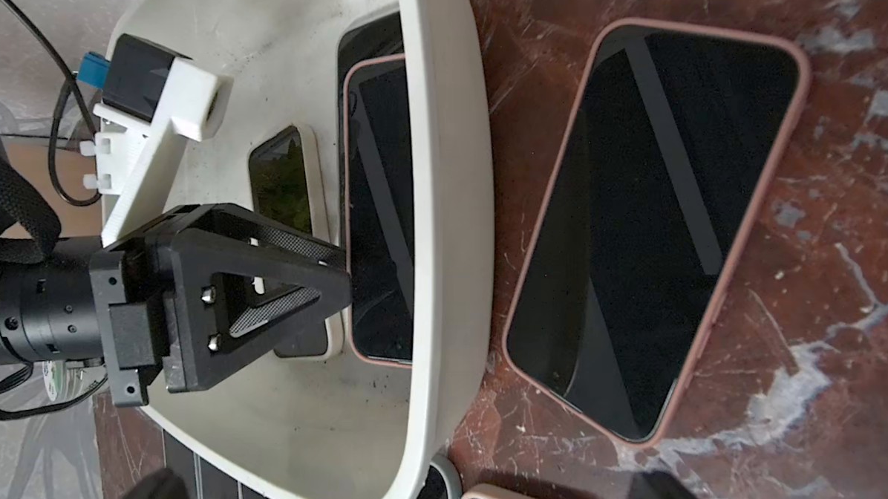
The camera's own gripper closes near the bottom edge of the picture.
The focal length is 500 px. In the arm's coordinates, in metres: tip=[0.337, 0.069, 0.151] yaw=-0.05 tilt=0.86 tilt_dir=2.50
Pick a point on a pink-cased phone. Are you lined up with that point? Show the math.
Pink-cased phone: at (627, 22)
Going straight down, the gripper lands at: (658, 337)
Error right in the picture ≈ -0.015 m
Error up in the picture ≈ 0.117 m
Picture right, in the arm's axes = (cos(yaw), sin(yaw)) = (cos(-0.05), sin(-0.05)) = (0.999, -0.050)
Picture up, in the arm's axes = (-sin(yaw), cos(yaw)) = (0.050, 0.999)
Move = error right * picture right + error up * picture up = -0.015 * (0.999, -0.050) + 0.117 * (0.050, 0.999) = (-0.009, 0.118) m
Target = tip + move = (0.337, 0.069) + (-0.009, 0.118) = (0.328, 0.187) m
Length of the move = sqrt((-0.009)^2 + 0.118^2) = 0.118 m
Lined up (within 0.02 m)? 0.118 >= 0.02, so no
